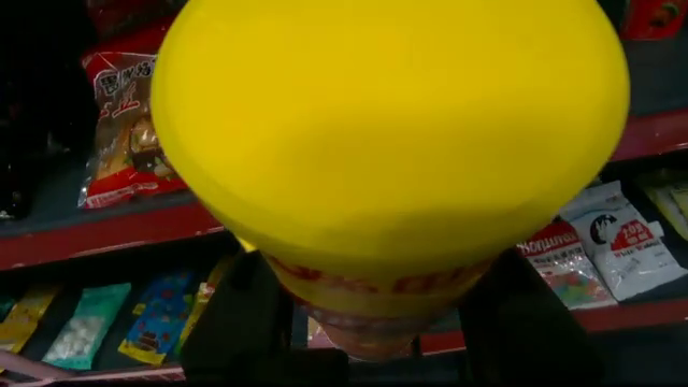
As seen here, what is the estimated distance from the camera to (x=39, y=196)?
21.45 inches

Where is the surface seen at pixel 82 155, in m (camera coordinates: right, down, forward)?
(-0.444, -0.077, 0.589)

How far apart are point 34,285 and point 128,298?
0.998ft

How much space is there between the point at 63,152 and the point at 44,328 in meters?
0.560

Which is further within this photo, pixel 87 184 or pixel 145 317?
pixel 145 317

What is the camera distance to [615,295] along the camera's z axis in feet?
2.047

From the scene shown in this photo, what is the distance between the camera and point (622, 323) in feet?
2.041

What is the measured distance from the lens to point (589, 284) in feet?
2.091

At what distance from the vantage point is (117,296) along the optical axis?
2.973 ft

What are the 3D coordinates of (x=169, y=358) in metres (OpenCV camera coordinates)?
(-0.377, 0.339, 0.751)

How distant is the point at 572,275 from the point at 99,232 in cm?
76.9

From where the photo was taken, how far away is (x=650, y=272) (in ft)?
2.070

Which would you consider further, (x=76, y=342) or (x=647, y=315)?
(x=76, y=342)

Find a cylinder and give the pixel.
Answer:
(388,140)

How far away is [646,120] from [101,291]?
3.762 ft

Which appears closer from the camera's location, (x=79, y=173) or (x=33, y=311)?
(x=79, y=173)

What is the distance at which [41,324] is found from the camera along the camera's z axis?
0.889 metres

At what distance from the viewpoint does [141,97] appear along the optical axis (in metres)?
0.456
